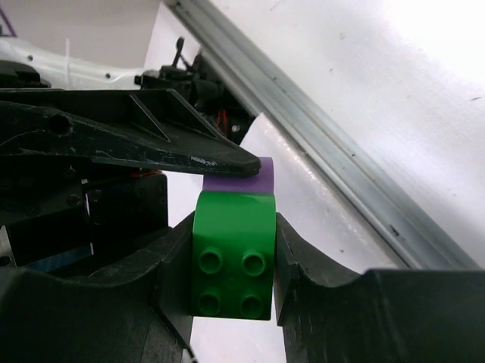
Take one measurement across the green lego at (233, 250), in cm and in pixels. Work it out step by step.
Physical size ≈ 4.8 cm
Edge pixels: (230, 318), (236, 193)
Size in the image = sqrt((236 - 230)^2 + (318 - 193)^2) = 125 px
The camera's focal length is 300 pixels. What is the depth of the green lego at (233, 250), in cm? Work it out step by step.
Depth = focal length * physical size / size in the image = 300 * 4.8 / 125 = 11.5 cm
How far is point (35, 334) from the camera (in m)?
0.04
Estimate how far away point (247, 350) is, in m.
0.57
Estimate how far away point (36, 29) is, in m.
0.56
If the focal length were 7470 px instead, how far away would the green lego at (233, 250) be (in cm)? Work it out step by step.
Depth = focal length * physical size / size in the image = 7470 * 4.8 / 125 = 286.8 cm
